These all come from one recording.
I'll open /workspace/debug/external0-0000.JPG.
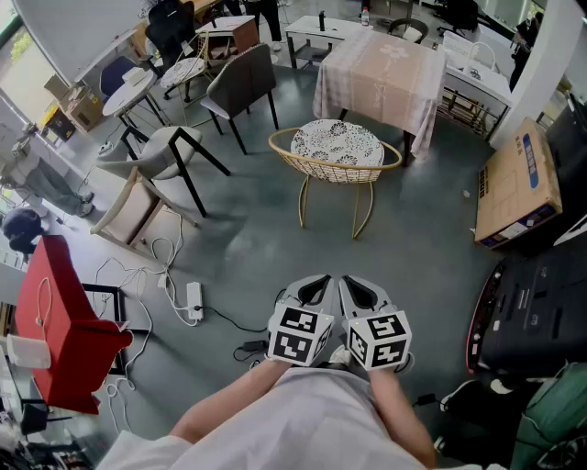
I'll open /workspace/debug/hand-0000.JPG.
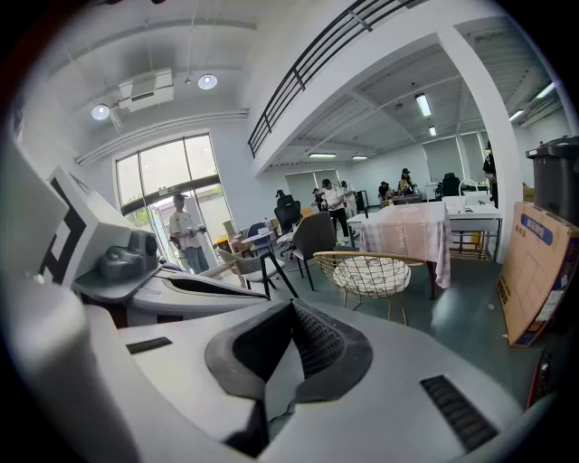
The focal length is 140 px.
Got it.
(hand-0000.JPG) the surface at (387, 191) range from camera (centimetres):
460
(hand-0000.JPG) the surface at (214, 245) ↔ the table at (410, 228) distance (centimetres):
444
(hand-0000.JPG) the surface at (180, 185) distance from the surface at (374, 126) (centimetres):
594
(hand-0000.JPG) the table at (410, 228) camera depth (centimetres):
73
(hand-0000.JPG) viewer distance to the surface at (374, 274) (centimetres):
66
